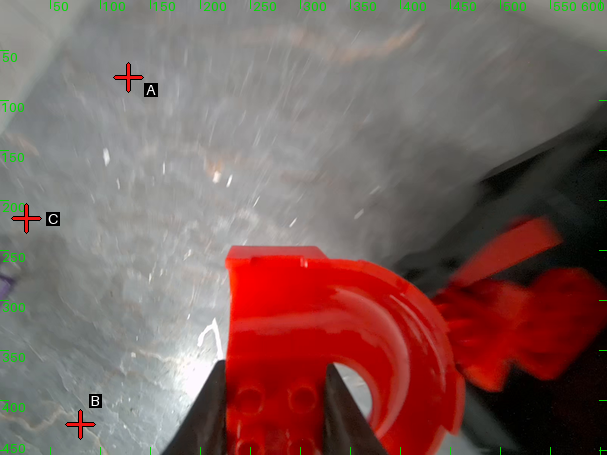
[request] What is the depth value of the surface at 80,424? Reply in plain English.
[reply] The surface at 80,424 has a depth from the camera of 22.0 centimetres.
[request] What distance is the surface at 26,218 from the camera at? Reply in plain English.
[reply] Measured from the camera, the surface at 26,218 is 25.1 centimetres away.
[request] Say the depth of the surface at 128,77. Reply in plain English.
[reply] The z-distance from the camera to the surface at 128,77 is 26.4 centimetres.
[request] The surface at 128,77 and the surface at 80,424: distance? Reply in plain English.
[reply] The direct distance between the surface at 128,77 and the surface at 80,424 works out to 33.7 centimetres.
